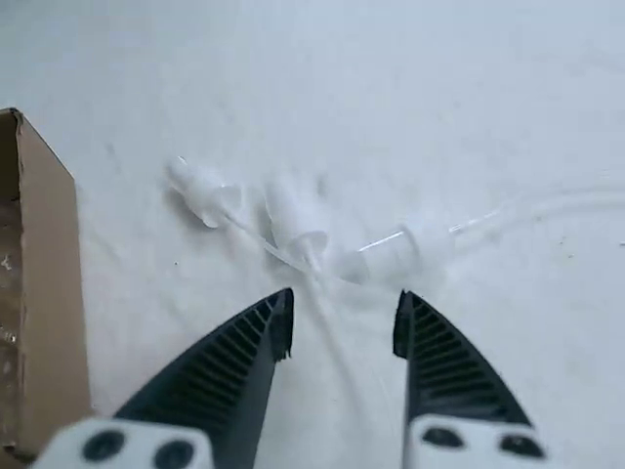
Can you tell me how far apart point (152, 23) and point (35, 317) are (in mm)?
220

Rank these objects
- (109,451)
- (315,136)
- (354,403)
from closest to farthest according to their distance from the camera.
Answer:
(109,451)
(354,403)
(315,136)

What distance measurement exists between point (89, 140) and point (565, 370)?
26.3 cm

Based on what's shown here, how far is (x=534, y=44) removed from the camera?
267 mm

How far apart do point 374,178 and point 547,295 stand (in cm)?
9.6

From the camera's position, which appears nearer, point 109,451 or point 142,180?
point 109,451

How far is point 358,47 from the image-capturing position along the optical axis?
27.5 centimetres

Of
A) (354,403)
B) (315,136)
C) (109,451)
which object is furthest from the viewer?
(315,136)

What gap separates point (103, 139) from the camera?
0.252 metres

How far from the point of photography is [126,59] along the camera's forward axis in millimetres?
284

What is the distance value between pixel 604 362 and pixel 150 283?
0.649 feet

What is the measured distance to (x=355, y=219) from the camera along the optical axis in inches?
8.60

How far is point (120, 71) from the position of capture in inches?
10.93

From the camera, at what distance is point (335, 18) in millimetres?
290

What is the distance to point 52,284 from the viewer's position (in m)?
0.179

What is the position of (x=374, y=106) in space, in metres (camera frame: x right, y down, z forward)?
(0.038, -0.070, 0.253)

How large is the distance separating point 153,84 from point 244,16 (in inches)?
3.08

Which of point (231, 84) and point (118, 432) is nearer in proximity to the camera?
point (118, 432)

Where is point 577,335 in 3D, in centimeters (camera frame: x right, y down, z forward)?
(11.2, 4.4, 18.5)

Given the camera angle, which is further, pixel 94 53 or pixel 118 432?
pixel 94 53

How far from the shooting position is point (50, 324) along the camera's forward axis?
16.9 centimetres

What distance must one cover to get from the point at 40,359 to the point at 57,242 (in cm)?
5.8

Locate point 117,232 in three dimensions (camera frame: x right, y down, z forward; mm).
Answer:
(-95, 1, 223)
